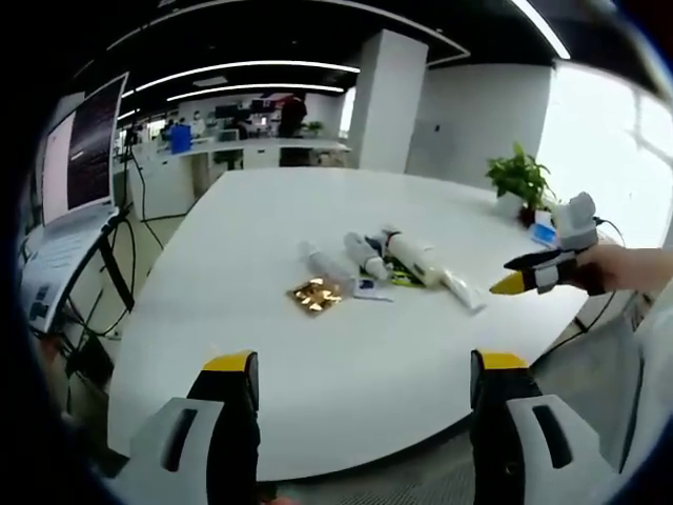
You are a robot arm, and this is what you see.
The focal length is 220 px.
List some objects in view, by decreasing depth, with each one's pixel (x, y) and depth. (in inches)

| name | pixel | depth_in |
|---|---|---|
| green potted plant | [519, 182] | 30.4 |
| blue box | [544, 235] | 27.4 |
| white bottle | [359, 250] | 15.4 |
| green packet | [401, 276] | 15.3 |
| white bottle | [417, 260] | 15.0 |
| white bottle | [319, 261] | 14.0 |
| white tube | [470, 297] | 13.6 |
| gold foil packet | [315, 296] | 12.5 |

